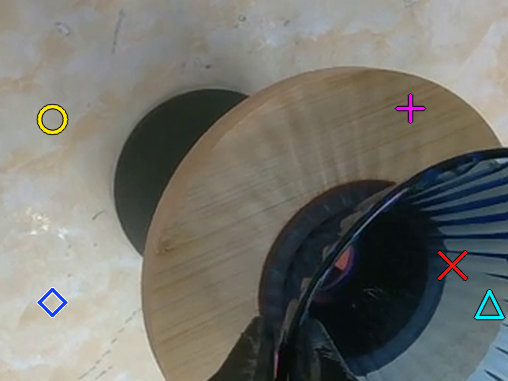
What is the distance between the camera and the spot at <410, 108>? 177 millimeters
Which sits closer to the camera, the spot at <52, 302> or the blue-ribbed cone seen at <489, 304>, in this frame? The blue-ribbed cone seen at <489, 304>
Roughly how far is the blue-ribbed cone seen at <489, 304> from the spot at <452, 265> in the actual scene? 15 millimeters
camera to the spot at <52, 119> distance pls 285 millimeters
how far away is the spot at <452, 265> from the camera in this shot 182 millimeters
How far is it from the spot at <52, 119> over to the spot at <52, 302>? 84 millimeters
